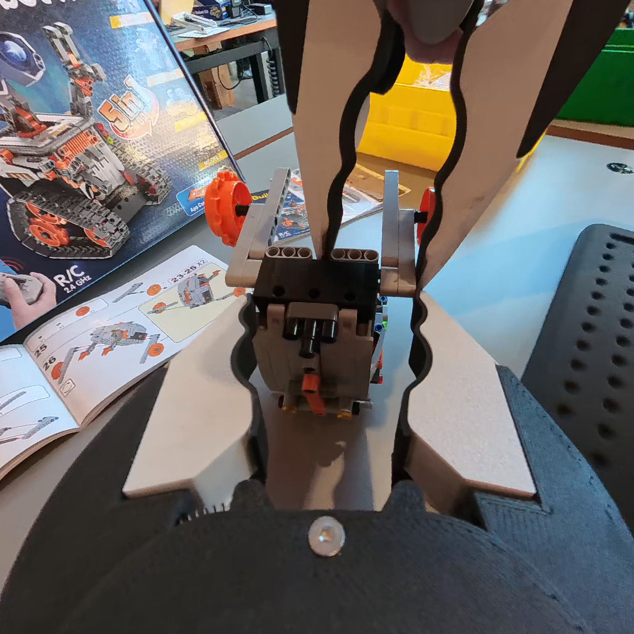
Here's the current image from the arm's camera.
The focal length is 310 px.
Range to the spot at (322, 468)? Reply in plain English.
Close to 0.206 m.
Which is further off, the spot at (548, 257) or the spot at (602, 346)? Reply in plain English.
The spot at (548, 257), by depth.
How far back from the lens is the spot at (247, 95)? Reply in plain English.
The spot at (247, 95) sits about 2.916 m away.
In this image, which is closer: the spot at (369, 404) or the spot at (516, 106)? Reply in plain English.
Closer: the spot at (516, 106)
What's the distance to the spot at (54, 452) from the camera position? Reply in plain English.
0.232 m or so.
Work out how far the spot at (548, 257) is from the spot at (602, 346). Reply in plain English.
Roughly 0.136 m in a straight line.
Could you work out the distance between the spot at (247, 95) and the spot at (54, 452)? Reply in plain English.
I'd say 3.454 m.
